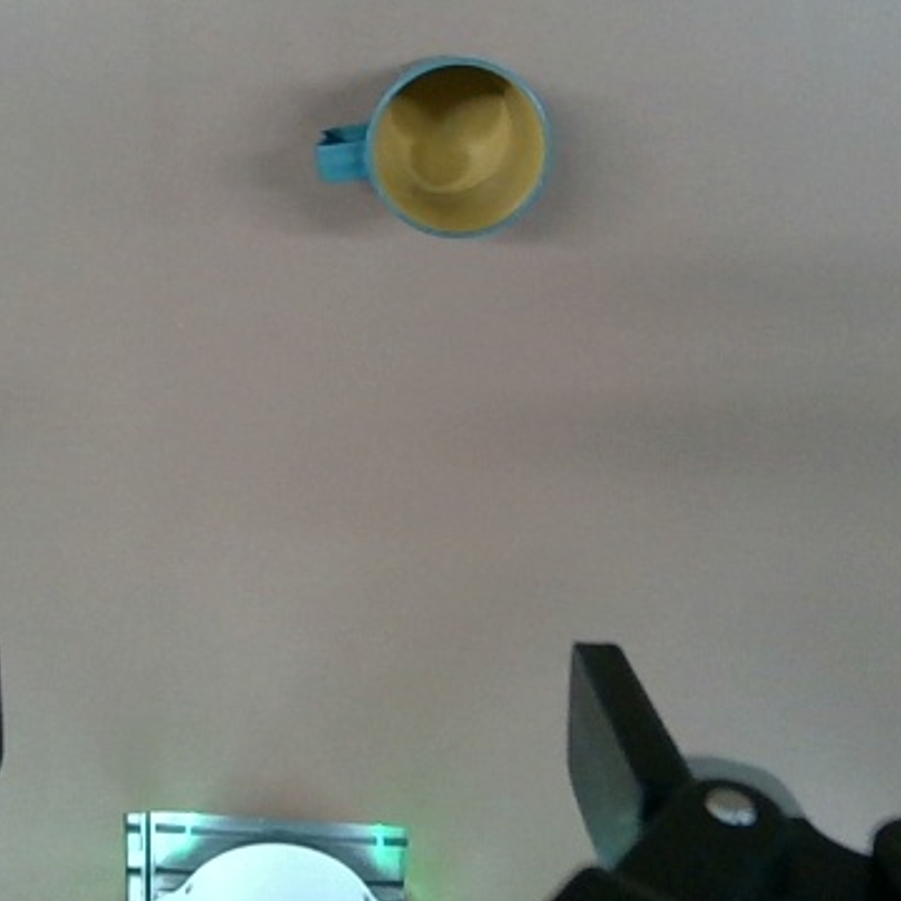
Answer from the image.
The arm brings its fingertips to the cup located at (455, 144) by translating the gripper 6.8 cm right, 10.7 cm up and 38.2 cm forward.
